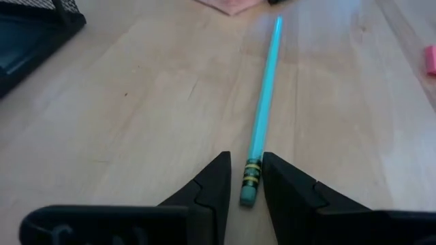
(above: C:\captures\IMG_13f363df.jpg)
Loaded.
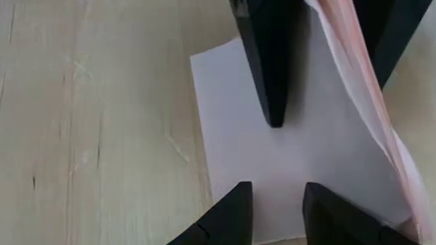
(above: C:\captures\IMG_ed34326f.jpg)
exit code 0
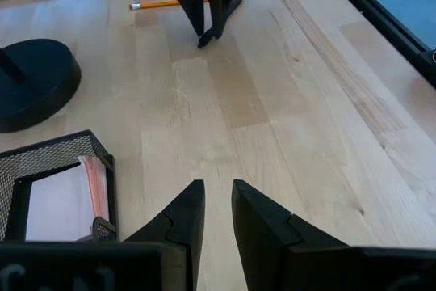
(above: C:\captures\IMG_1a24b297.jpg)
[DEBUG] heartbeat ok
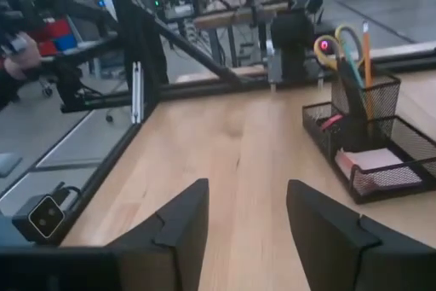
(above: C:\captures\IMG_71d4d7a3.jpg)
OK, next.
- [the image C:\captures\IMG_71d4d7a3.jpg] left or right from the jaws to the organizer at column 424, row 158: Right.
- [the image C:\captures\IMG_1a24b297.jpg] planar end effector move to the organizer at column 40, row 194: Left 163 mm / down 75 mm.
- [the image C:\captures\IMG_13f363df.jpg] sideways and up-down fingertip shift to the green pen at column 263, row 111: Right 11 mm / up 24 mm.
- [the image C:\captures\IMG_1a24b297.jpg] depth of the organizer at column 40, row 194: 256 mm.
